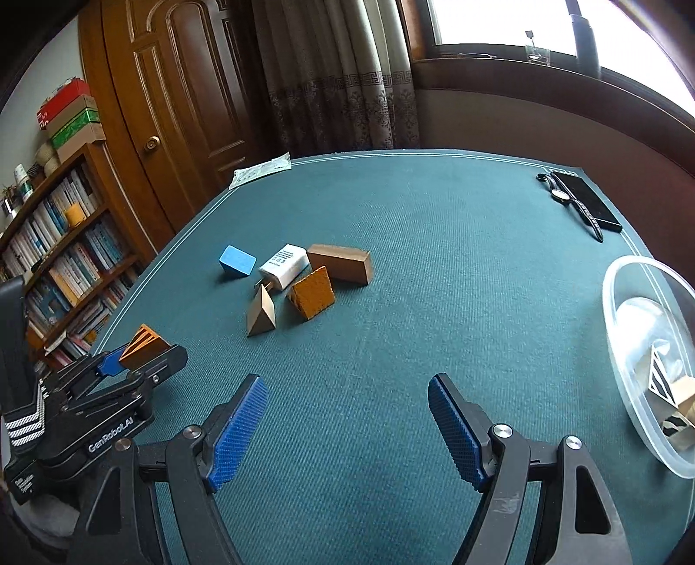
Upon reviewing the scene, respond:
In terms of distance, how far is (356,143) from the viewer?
2.745 ft

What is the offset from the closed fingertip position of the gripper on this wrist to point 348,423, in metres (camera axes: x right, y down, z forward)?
(-0.002, 0.038, 0.029)

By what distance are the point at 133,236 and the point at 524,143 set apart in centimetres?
135.4

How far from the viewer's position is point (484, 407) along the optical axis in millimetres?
145

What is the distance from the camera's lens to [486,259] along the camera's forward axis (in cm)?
23.0

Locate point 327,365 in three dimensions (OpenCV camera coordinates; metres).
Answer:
(-0.016, 0.043, 0.190)

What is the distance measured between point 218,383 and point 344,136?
0.97 meters

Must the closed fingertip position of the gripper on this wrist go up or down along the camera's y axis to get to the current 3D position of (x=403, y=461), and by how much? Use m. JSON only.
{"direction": "down", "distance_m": 0.054}

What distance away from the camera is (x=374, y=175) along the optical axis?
0.40 metres

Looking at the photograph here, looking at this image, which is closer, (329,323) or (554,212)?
(329,323)

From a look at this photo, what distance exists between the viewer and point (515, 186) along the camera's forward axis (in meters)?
0.32

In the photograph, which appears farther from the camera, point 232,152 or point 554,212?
point 232,152

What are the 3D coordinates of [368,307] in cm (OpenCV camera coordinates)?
(1.6, 0.1, 21.9)

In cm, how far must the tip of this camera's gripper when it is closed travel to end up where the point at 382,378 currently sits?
5.2

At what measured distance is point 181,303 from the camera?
27.4cm

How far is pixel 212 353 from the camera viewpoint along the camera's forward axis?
8.48 inches

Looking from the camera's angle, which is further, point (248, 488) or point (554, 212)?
point (554, 212)

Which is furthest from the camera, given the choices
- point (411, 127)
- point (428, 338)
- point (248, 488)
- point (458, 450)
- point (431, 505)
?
point (411, 127)

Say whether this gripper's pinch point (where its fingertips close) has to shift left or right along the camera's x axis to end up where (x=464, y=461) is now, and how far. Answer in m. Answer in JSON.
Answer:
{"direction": "right", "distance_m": 0.036}

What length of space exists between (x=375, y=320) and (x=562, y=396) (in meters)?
0.15

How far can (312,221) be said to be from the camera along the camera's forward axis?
0.33 m

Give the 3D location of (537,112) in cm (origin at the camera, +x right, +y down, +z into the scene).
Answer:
(47.9, -49.4, 41.7)

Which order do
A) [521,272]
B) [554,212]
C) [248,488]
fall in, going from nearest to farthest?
[248,488] → [521,272] → [554,212]

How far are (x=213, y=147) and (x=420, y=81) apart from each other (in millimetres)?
891

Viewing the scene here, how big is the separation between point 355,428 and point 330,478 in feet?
0.12

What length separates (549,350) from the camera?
0.16 metres

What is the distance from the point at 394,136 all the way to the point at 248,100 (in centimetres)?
71.4
